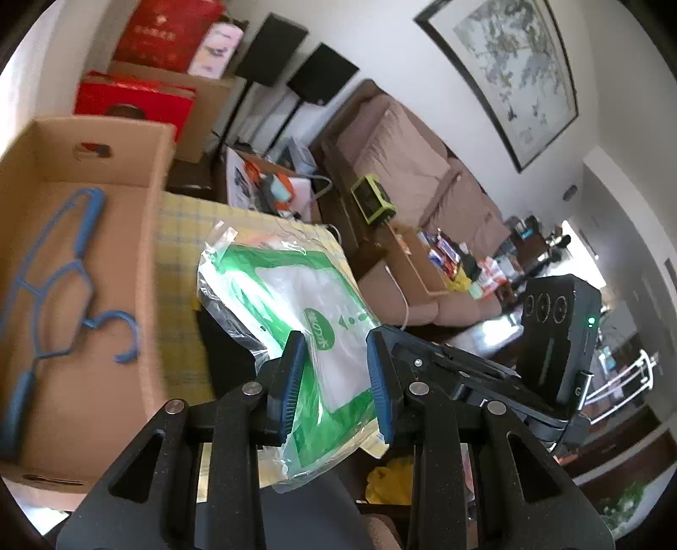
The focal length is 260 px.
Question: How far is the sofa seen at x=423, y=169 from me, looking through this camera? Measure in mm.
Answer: About 1126 millimeters

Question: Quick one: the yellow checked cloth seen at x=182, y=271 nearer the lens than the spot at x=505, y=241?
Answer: Yes

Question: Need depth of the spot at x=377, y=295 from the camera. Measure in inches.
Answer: About 34.9 inches

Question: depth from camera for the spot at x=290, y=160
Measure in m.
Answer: About 1.055 meters

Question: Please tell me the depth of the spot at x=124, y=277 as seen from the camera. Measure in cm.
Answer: About 22.6 centimeters

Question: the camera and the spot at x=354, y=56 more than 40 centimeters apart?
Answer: Yes

